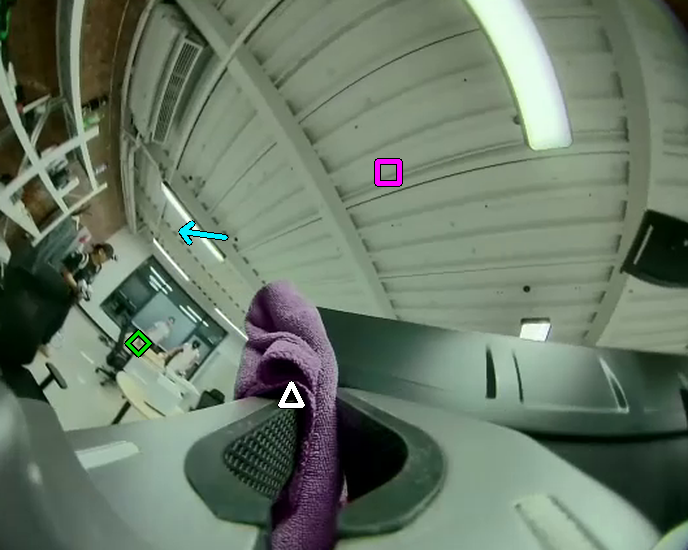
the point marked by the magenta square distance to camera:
1.22 m
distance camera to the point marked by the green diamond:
2.36 m
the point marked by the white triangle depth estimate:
0.09 m
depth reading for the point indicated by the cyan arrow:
3.03 m
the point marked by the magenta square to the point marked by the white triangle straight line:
1.39 m
